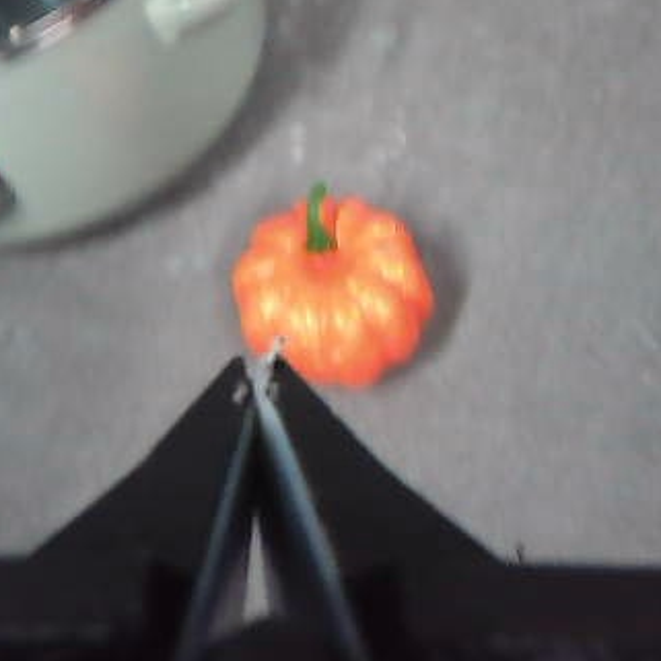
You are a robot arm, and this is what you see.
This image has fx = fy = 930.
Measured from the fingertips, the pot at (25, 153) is 28.6 centimeters away.
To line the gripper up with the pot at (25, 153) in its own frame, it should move 9.9 centimeters to the left and 5.3 centimeters down.
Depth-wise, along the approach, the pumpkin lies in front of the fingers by 21.5 centimeters.
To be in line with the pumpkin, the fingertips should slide 3.1 centimeters to the right.
